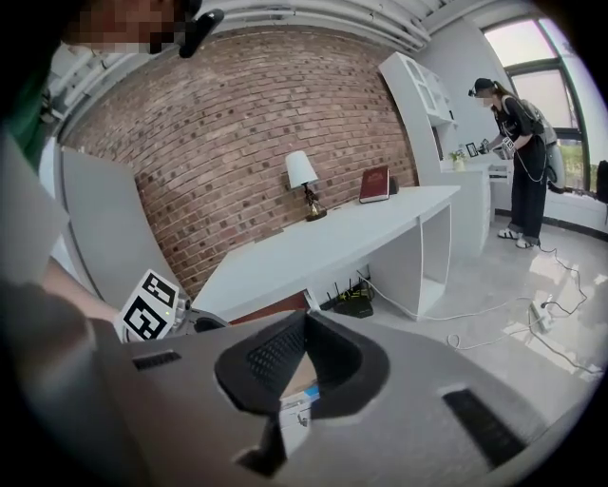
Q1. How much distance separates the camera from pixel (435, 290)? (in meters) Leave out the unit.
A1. 0.769

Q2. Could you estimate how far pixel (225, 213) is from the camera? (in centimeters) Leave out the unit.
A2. 78.4

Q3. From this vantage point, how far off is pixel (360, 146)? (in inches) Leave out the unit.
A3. 37.6

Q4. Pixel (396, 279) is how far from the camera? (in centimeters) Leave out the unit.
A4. 77.7

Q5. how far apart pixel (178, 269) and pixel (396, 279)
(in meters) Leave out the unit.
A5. 1.386

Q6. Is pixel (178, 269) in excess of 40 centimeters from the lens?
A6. Yes.

